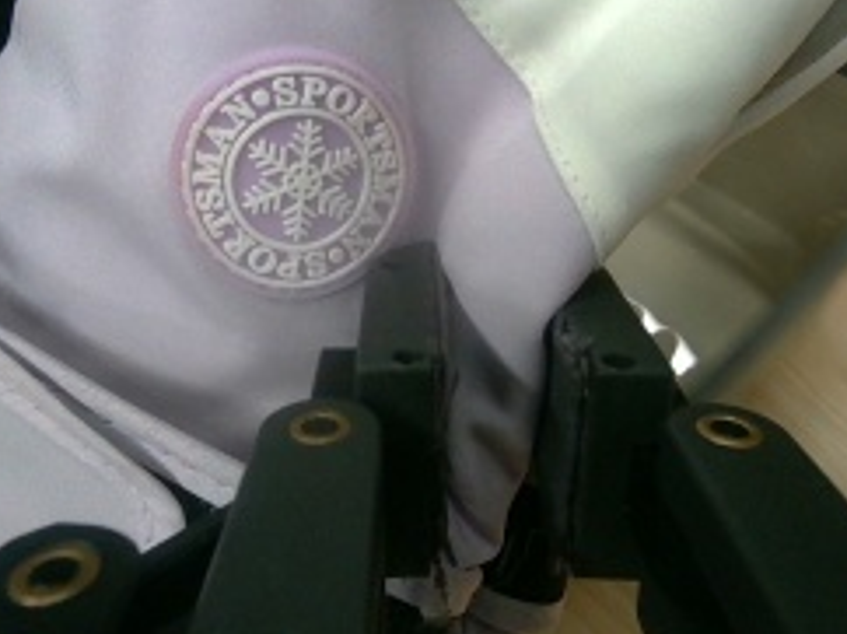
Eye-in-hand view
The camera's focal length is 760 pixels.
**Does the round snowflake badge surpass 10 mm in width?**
yes

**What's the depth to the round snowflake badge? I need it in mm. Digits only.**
95

